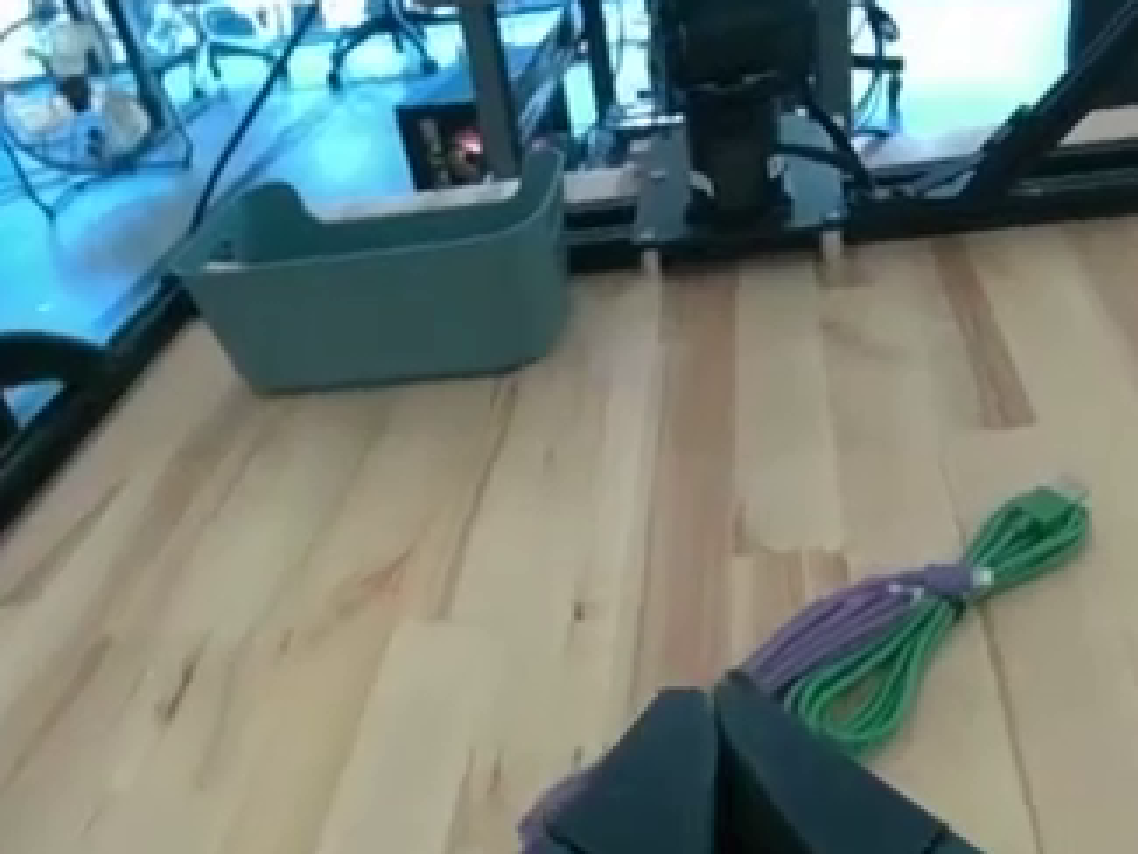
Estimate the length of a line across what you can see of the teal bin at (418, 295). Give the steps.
Physical size ≈ 20.3 cm
Opposite edges: (194, 302), (566, 254)
Size in pixels = √((566 − 194)² + (302 − 254)²) = 375 px
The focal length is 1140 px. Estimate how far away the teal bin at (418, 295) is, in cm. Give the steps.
Depth = focal length × physical size ÷ size in pixels = 1140 × 20.3 ÷ 375 = 61.7 cm
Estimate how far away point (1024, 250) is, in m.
0.645
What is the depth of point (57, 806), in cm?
40.6
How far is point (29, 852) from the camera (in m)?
0.390
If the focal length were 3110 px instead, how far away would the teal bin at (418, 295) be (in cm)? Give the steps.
Depth = focal length × physical size ÷ size in pixels = 3110 × 20.3 ÷ 375 = 168.4 cm
